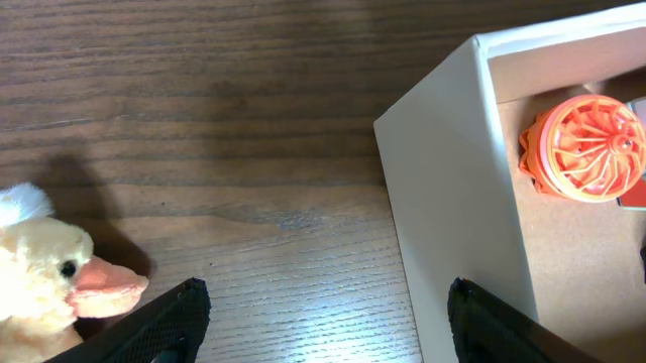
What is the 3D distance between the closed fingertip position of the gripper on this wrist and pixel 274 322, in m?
0.085

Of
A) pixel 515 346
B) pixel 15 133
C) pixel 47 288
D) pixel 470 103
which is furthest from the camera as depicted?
pixel 15 133

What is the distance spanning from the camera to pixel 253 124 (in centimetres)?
16.7

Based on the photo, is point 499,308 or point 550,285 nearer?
point 499,308

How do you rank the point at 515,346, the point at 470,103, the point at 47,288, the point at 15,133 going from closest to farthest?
the point at 515,346
the point at 470,103
the point at 47,288
the point at 15,133

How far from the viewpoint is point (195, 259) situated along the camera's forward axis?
0.538ft

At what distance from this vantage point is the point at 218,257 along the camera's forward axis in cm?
16.5

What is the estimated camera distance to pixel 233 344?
165 millimetres

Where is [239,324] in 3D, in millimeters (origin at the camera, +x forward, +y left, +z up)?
(166, 43, -72)

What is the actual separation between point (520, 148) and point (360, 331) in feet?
0.419

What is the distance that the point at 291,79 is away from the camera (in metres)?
0.168

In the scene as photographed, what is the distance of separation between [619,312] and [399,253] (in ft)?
0.418

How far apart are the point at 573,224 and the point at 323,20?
17.4cm

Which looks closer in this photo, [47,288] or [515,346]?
[515,346]

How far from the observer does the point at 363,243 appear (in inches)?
6.74

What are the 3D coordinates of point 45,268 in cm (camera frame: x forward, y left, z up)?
(11.9, 10.3, -3.2)

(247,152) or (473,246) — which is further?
(247,152)

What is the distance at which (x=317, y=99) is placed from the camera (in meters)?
0.169

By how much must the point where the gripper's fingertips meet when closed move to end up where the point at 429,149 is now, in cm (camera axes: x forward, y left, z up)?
(1.7, -3.7, 4.5)

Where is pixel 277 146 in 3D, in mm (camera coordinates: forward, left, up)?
(167, 25, 18)

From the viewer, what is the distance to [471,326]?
0.080 metres

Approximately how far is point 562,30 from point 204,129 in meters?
0.147

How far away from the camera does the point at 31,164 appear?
157 mm

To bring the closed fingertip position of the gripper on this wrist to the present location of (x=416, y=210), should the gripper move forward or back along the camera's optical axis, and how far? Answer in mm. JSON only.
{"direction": "forward", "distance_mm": 41}

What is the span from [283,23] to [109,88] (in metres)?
0.092

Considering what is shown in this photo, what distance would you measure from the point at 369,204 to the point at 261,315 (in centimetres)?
7.9

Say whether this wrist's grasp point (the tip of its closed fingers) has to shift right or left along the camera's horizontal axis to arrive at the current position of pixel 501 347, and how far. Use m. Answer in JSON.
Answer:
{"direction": "right", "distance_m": 0.037}
